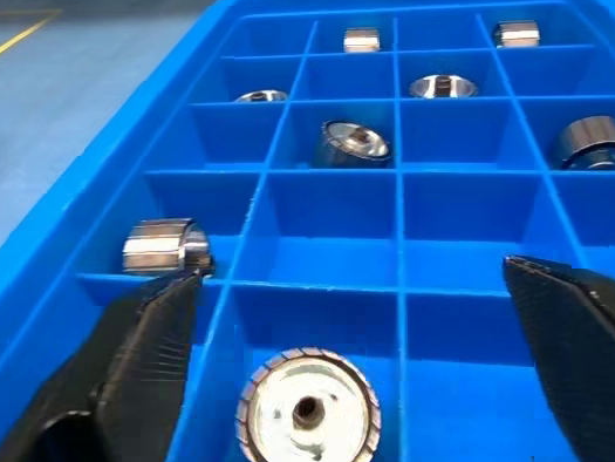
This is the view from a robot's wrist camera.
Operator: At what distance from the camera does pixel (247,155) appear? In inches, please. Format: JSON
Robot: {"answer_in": 9.0}
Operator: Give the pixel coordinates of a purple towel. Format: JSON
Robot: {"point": null}
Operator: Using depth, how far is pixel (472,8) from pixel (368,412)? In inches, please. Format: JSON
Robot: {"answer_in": 9.5}
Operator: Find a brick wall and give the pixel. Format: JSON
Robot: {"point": null}
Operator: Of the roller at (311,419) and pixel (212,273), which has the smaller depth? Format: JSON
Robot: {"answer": "roller at (311,419)"}
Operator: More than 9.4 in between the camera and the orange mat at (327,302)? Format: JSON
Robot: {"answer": null}
